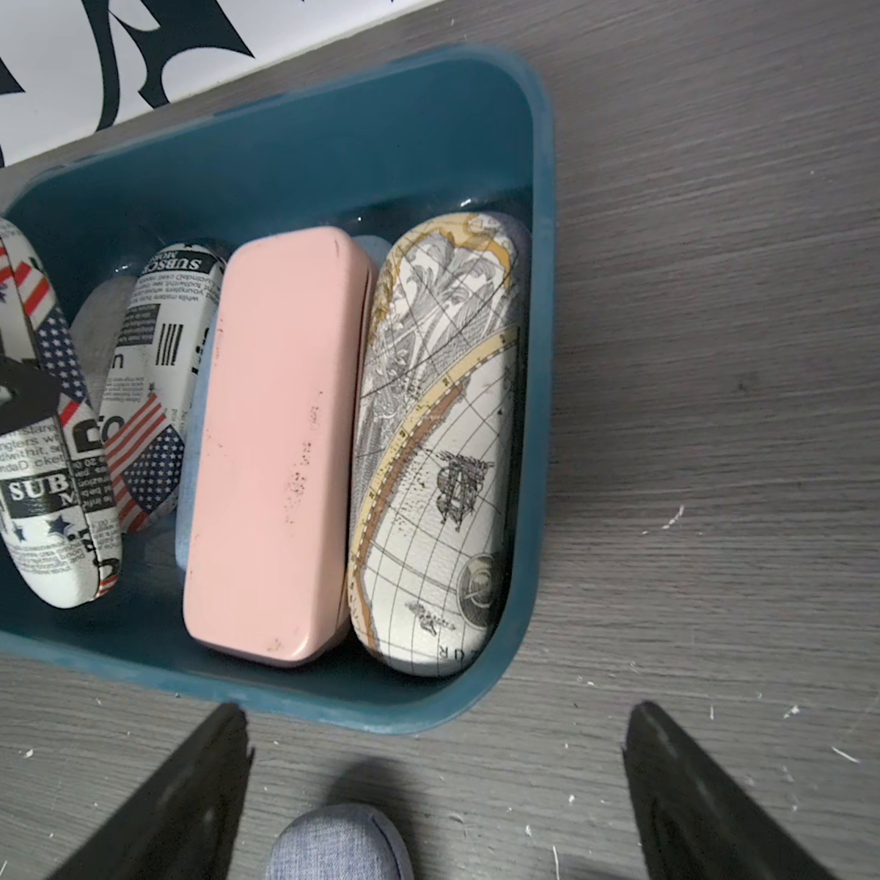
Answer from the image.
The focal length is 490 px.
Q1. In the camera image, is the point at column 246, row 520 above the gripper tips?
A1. Yes

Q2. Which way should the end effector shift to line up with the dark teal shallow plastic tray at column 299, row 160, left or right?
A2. Left

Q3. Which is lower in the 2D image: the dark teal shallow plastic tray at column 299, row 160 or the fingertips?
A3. The fingertips

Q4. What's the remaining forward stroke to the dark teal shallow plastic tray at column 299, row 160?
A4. 22.9 centimetres

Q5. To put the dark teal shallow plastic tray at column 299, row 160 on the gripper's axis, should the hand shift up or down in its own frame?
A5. Up

